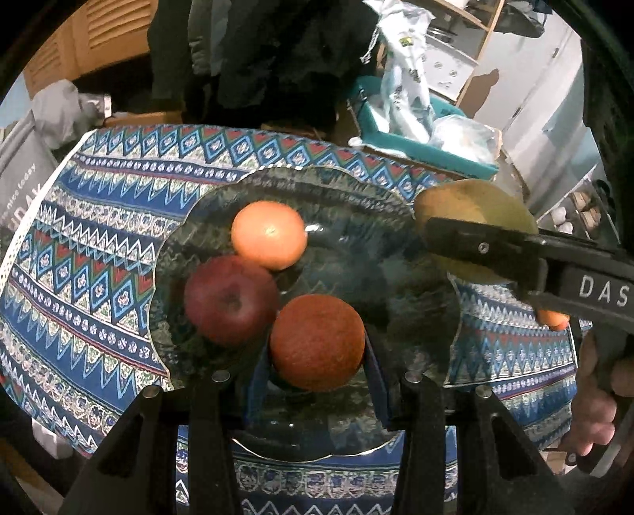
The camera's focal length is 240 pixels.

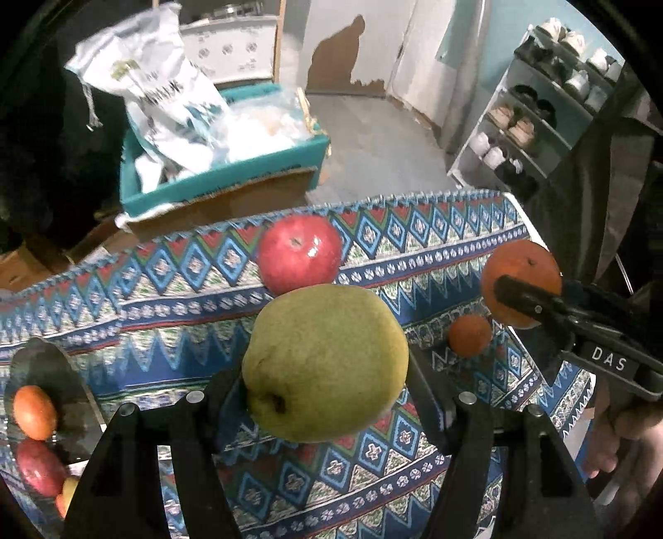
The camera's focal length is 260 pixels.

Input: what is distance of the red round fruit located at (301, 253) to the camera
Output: 18.8 cm.
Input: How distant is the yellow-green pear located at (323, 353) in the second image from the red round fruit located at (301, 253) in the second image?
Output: 11.8 cm.
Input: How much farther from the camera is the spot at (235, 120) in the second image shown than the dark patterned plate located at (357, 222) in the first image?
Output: 9.5 cm.
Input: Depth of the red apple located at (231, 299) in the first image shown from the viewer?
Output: 14.7 cm.
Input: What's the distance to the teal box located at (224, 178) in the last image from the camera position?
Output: 33.4 cm.
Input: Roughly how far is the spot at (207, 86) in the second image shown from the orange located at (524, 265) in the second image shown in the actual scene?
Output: 56.6 cm.
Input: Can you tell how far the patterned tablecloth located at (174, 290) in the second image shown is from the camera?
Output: 19.7 cm.
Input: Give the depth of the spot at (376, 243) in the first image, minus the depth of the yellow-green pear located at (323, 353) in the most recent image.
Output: 15.3 cm.
